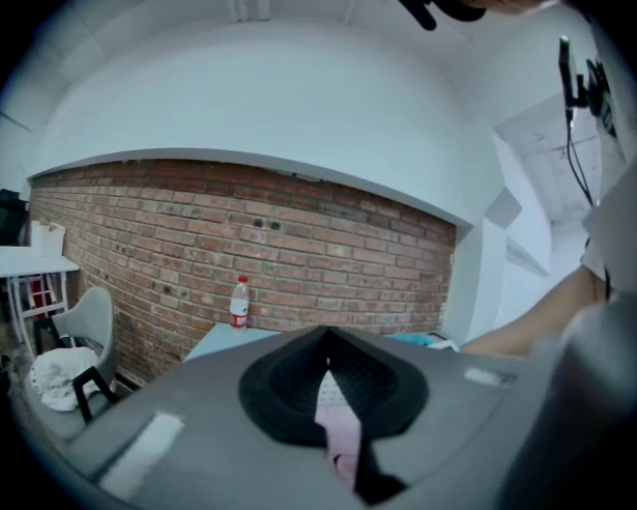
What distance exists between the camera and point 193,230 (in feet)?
1.851

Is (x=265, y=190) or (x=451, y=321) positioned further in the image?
(x=451, y=321)

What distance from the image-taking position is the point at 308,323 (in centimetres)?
65.7

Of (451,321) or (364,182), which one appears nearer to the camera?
(364,182)

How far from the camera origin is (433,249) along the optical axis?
77.8cm

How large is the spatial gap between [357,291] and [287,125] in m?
0.757

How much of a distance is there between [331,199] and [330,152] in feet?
0.658

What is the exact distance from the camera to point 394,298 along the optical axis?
28.85 inches

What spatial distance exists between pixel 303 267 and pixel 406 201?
56.4cm

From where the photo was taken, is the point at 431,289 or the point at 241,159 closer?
the point at 241,159

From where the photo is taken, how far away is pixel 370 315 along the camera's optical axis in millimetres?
710

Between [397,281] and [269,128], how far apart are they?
88.5 cm

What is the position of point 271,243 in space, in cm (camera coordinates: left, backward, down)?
(19.1, -62.6, -4.9)

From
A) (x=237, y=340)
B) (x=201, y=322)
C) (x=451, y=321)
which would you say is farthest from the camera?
(x=451, y=321)

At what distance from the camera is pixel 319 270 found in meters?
0.663

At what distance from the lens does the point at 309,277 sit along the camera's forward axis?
65.6 centimetres

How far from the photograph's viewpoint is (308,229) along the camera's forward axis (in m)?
0.651

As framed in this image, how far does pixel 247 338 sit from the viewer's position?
533mm

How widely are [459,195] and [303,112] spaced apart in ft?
2.929

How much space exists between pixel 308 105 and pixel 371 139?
305 millimetres

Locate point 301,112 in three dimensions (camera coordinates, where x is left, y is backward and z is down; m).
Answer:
(0.072, -0.495, -0.574)

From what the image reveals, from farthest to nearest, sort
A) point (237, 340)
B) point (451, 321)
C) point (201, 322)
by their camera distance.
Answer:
point (451, 321), point (201, 322), point (237, 340)

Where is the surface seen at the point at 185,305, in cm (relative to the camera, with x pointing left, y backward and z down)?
(58.3, -56.0, 22.3)
